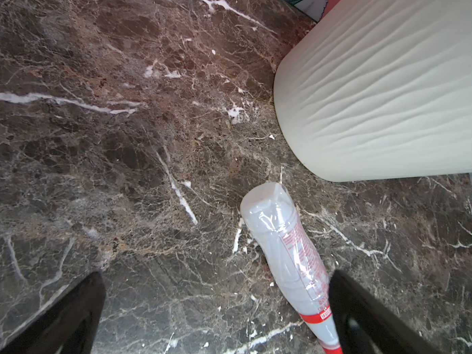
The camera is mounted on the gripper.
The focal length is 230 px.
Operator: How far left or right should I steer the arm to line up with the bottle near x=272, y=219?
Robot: right by 0.054m
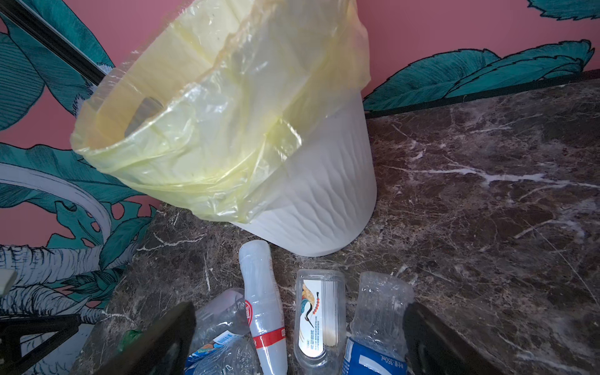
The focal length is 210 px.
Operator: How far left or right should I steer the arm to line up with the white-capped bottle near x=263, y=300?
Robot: left by 0.051m
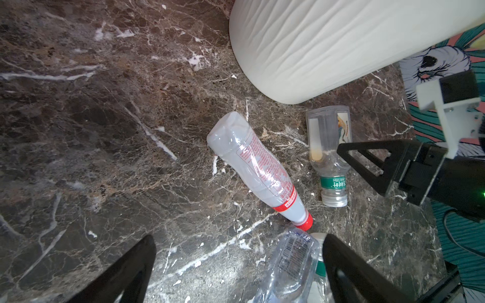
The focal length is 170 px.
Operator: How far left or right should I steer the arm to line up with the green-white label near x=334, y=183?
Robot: right by 0.164m
